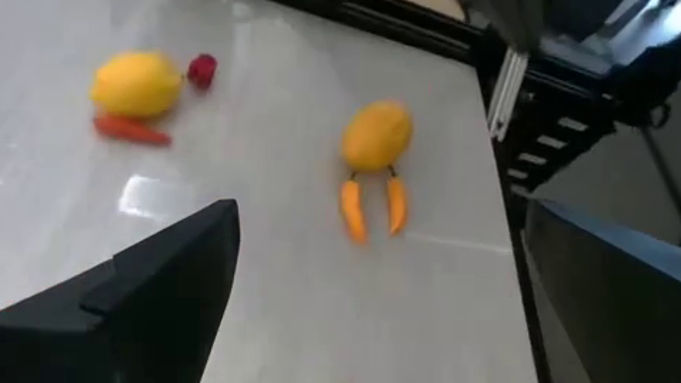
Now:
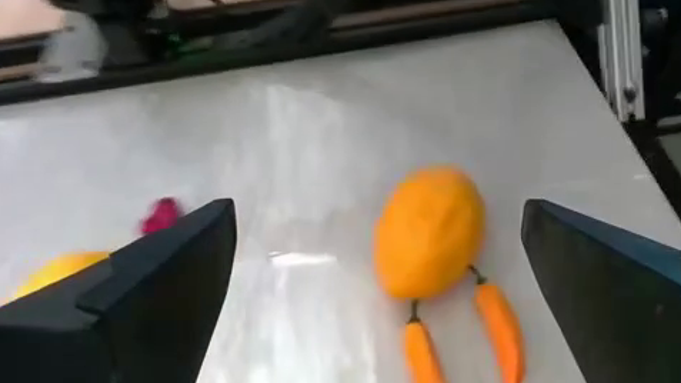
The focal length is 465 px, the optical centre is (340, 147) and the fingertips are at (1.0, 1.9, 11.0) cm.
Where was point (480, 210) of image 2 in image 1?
[410, 132]
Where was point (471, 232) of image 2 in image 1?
[403, 142]
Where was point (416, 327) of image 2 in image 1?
[353, 183]
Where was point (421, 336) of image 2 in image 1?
[356, 186]
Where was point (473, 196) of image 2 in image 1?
[410, 123]
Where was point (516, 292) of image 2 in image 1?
[411, 189]
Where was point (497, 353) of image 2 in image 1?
[390, 215]
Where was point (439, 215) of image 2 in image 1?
[393, 122]
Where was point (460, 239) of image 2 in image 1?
[398, 142]
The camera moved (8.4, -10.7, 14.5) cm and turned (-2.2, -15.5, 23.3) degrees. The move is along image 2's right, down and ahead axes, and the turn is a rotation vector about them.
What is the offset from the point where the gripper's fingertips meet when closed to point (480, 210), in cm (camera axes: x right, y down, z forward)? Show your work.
Same point in image 1: (410, 132)
Lens distortion: small
Corrected for the turn = (410, 132) rotated by (2.2, 15.5, -23.3) degrees = (527, 57)
Shift in y = 57 − 210 = -153 px
Pixels from centre = 57 − 147 = -90 px
Depth = (focal length × move down − pixels from centre × move ahead) / shift = (465 × (-10.7) − (-90) × 14.5) / (-153) = (-4975.5 − (-1305)) / (-153) = -3670.5 / (-153) = 24.0 cm
Right of the camera = (x − centre x) × depth / focal length = (480 − 340) × 24.0 / 465 = 7.2 cm
Down from the camera = (y − centre y) × depth / focal length = (210 − 147) × 24.0 / 465 = 3.3 cm
Offset = (right, down, depth) − fingertips = (7.2, 3.3, 24.0) − (1.0, 1.9, 11.0) = (6.2, 1.4, 13.0) cm
Would closing now pinch that exact spot? no
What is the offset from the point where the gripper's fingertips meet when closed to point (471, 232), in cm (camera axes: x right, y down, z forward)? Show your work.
Same point in image 1: (403, 142)
Lens distortion: small
Corrected for the turn = (403, 142) rotated by (2.2, 15.5, -23.3) degrees = (524, 70)
Shift in y = 70 − 232 = -162 px
Pixels from centre = 70 − 147 = -77 px
Depth = (focal length × move down − pixels from centre × move ahead) / shift = (465 × (-10.7) − (-77) × 14.5) / (-162) = (-4975.5 − (-1116.5)) / (-162) = -3859 / (-162) = 23.8 cm
Right of the camera = (x − centre x) × depth / focal length = (471 − 340) × 23.8 / 465 = 6.7 cm
Down from the camera = (y − centre y) × depth / focal length = (232 − 147) × 23.8 / 465 = 4.4 cm
Offset = (right, down, depth) − fingertips = (6.7, 4.4, 23.8) − (1.0, 1.9, 11.0) = (5.7, 2.5, 12.8) cm
Would closing now pinch that exact spot? no
